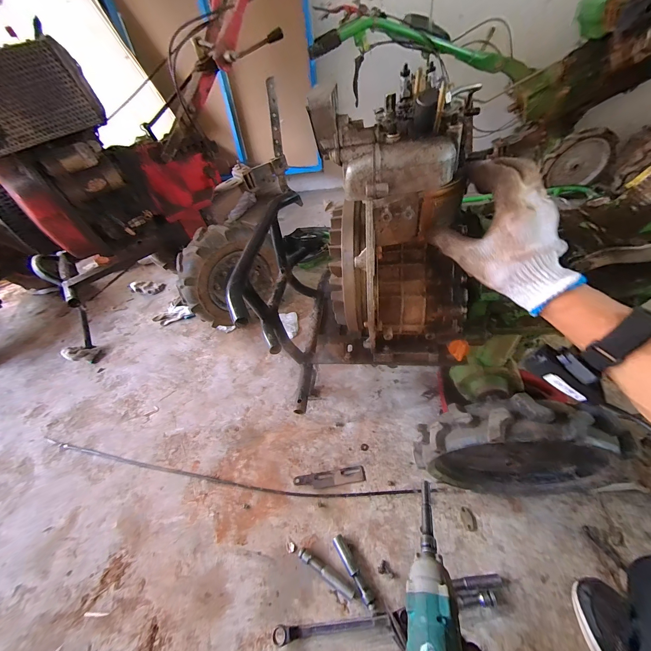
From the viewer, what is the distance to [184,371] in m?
0.878

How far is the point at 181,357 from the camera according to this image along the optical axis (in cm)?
91.6

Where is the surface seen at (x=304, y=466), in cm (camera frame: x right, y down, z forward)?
(-5.5, 36.4, 70.8)

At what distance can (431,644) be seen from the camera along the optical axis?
31.0cm

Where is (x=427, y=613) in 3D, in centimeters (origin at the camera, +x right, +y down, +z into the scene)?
(12.3, 34.7, 33.2)

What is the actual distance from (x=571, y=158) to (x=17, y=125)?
6.796ft

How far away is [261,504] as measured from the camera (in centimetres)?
66.0

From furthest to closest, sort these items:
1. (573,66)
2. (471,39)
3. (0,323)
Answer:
(471,39) > (573,66) > (0,323)

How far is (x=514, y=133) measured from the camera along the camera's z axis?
1365 millimetres

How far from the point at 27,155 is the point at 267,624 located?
3.578 feet

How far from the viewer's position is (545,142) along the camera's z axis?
4.368 feet

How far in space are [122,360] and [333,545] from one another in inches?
32.80

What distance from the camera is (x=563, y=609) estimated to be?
0.511 m

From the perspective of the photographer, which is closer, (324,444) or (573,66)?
(324,444)

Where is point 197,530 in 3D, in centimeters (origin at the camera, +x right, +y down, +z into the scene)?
(-29.6, 47.4, 63.9)

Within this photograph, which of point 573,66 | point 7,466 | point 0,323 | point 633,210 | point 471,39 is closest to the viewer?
point 633,210

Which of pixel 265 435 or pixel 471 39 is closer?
pixel 265 435

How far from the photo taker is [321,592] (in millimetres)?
562

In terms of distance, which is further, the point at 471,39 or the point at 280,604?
the point at 471,39

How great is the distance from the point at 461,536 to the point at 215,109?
6.140ft

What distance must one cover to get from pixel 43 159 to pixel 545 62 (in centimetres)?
202.5

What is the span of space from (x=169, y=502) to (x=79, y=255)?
703mm

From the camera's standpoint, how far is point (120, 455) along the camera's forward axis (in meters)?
0.726
